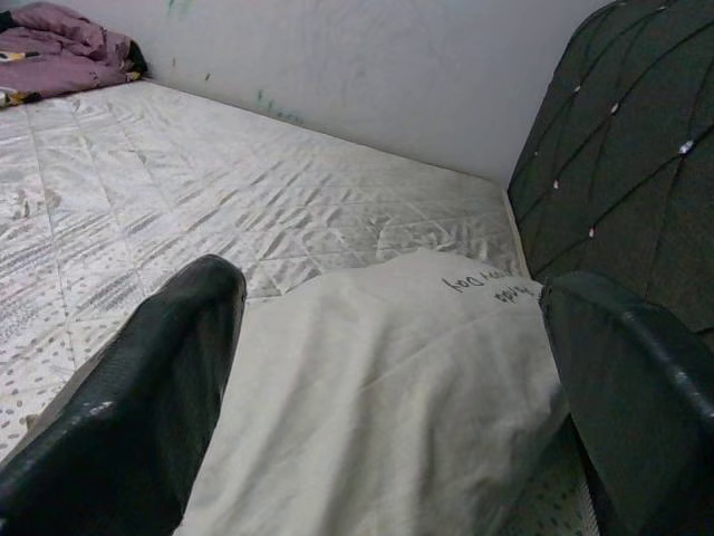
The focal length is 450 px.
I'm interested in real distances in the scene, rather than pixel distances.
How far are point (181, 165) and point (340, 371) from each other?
0.827 m

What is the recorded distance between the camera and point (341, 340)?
16.35 inches

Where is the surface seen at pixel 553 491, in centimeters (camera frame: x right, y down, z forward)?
(22.2, 25.8, 51.7)

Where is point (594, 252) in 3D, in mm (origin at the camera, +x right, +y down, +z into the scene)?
(367, -17, 708)

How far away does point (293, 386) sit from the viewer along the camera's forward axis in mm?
364

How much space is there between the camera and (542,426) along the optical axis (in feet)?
1.428

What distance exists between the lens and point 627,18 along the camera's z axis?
913 millimetres

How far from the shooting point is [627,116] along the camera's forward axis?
0.737 meters

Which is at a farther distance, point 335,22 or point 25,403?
point 335,22

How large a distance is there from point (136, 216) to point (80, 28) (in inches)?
40.41

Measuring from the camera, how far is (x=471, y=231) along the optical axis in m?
1.102

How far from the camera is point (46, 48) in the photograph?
141.9cm

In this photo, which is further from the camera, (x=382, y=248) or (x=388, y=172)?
(x=388, y=172)

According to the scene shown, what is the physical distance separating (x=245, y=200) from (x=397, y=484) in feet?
2.492

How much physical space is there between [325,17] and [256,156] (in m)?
0.509

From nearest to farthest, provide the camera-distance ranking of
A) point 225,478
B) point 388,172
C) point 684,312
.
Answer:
point 225,478 < point 684,312 < point 388,172

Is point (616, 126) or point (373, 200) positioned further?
point (373, 200)

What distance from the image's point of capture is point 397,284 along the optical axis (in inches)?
20.66

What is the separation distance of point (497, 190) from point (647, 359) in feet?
4.568

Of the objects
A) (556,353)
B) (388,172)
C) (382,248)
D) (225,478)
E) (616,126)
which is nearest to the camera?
(556,353)

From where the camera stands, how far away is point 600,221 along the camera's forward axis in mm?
718

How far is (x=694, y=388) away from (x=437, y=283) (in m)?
0.480

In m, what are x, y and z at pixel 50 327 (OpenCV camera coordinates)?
(-0.381, 0.079, 0.565)
